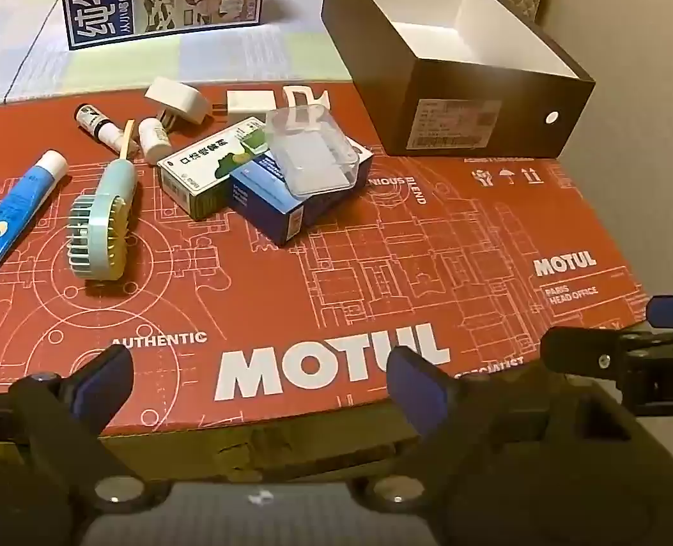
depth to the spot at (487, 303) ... 15.6 inches.
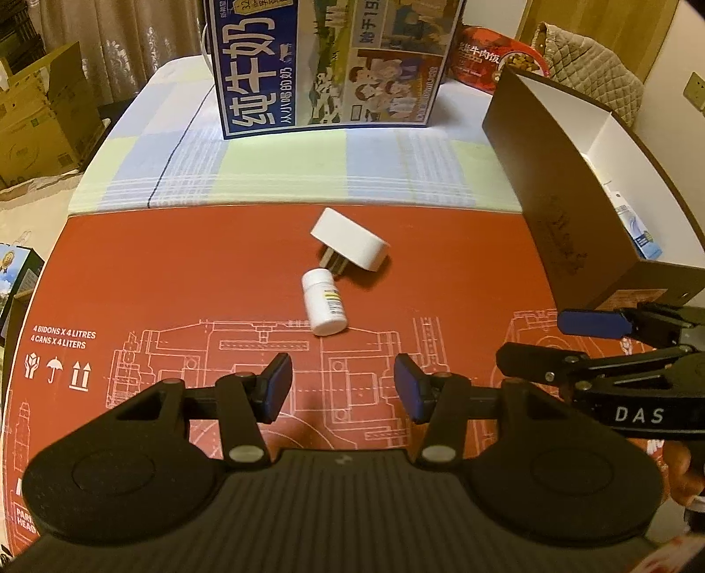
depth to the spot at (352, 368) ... 9.5 inches.
